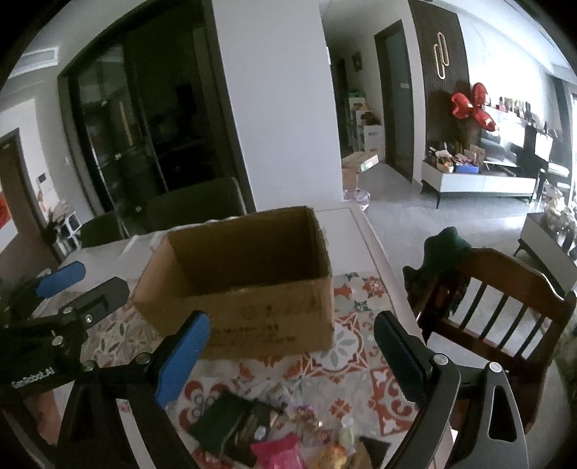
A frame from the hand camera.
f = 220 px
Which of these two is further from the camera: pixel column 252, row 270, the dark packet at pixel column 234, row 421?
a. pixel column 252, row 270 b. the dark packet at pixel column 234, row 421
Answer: a
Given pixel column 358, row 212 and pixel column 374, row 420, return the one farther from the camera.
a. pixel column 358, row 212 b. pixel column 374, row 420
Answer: a
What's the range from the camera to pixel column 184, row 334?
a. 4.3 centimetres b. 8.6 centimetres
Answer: b
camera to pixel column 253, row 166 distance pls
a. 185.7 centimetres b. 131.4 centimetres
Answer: b
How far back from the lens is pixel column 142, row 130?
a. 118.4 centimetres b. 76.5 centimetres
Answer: a
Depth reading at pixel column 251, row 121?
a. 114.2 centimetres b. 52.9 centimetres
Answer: a
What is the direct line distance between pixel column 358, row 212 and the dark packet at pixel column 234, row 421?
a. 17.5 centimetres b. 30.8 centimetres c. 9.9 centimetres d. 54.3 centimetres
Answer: d
